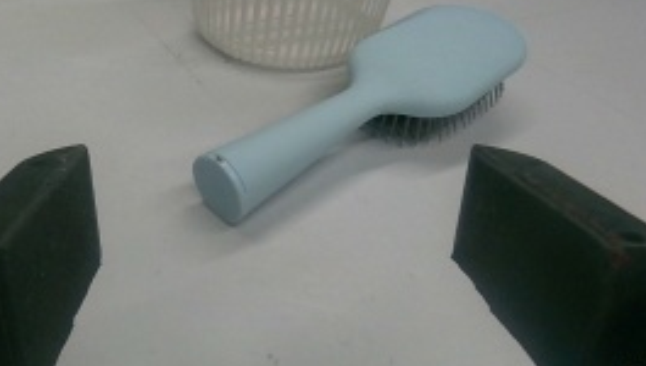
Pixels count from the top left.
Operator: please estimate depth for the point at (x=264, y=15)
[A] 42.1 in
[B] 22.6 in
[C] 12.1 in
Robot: [C]
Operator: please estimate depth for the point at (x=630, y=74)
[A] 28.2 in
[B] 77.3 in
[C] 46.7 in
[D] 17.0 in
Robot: [D]
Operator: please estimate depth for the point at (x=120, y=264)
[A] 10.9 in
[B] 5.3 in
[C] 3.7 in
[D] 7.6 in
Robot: [D]
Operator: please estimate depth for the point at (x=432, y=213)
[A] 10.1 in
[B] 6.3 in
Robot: [A]
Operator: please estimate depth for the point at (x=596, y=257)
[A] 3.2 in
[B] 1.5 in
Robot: [A]
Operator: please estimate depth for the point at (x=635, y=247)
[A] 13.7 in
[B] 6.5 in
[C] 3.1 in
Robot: [C]
